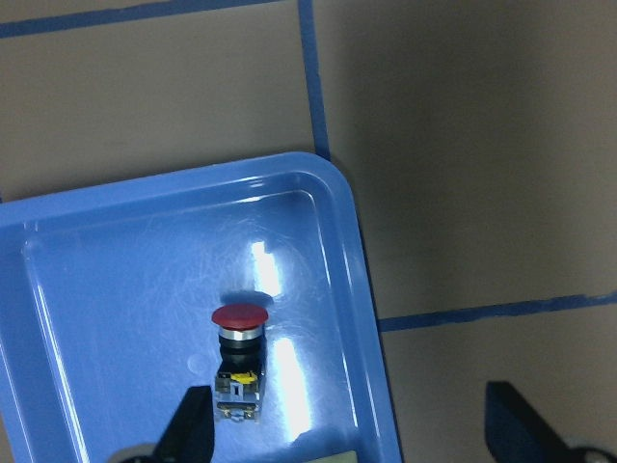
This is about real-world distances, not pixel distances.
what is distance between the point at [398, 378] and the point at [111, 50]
Best guess: 31.0 cm.
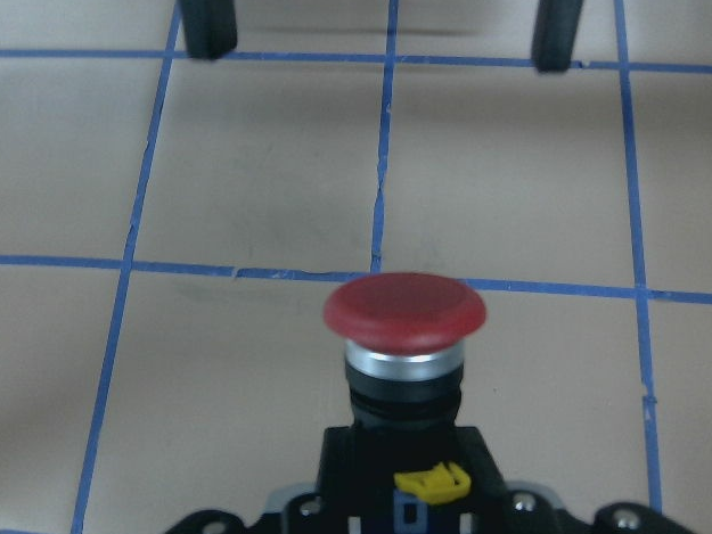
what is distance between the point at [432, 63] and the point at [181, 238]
Best guess: 29.8 cm.
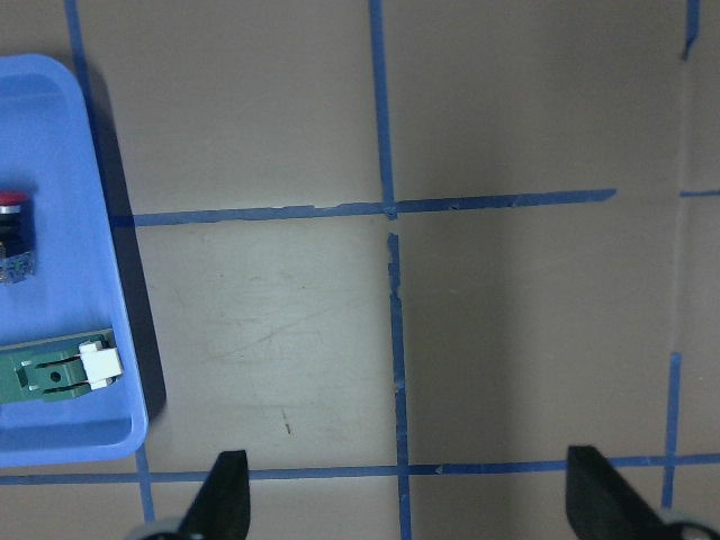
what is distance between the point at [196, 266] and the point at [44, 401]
Best guess: 16.7 cm.
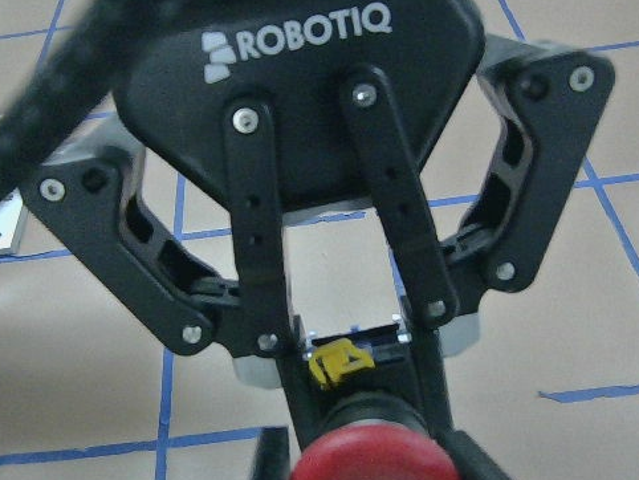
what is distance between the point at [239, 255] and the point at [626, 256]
Best guess: 54.9 cm.
